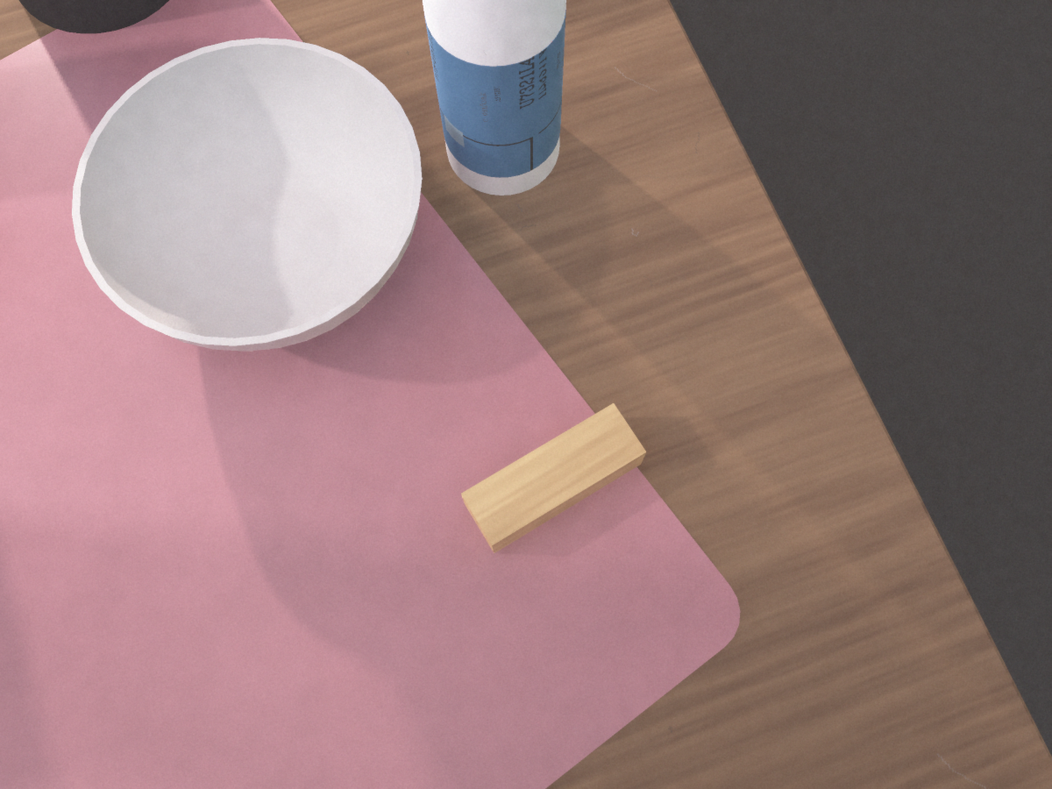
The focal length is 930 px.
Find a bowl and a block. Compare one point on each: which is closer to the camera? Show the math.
Bowl: pixel (248, 195), depth ≈ 41.0 cm
Block: pixel (553, 477), depth ≈ 35.3 cm
Depths: 35.3 < 41.0
Answer: block
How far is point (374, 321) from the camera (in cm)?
39.5
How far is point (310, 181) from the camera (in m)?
0.411
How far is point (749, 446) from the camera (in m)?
0.377
